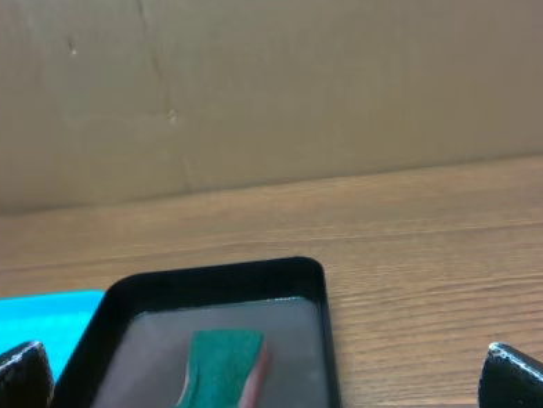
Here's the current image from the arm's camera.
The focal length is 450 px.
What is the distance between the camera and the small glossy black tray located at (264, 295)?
around 40.0 centimetres
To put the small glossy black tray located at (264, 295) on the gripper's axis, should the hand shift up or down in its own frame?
down
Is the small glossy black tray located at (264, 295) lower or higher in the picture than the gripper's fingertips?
higher
